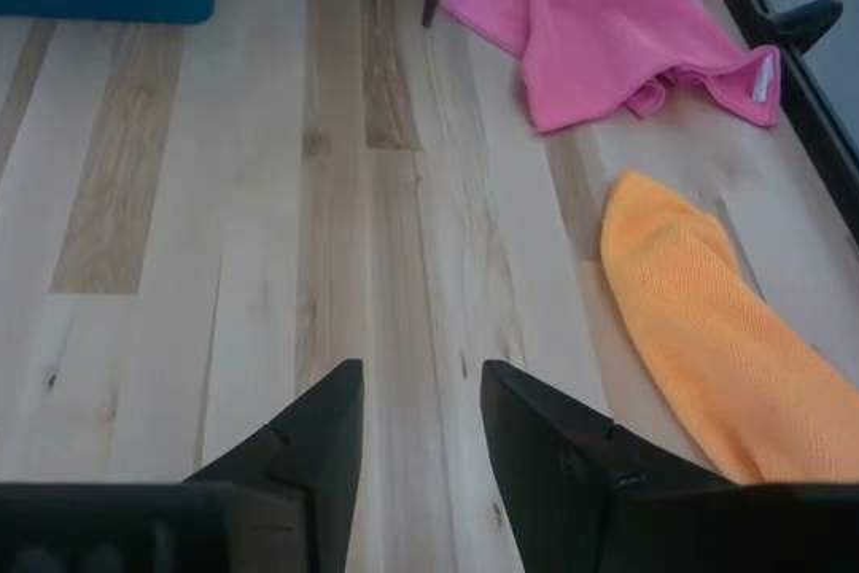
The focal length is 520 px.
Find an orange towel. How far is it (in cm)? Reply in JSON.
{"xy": [783, 424], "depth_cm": 25.5}
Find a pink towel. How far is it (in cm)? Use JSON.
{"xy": [603, 50], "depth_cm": 41.4}
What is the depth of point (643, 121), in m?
0.40
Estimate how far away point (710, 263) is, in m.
0.29
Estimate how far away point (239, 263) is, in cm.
30.1
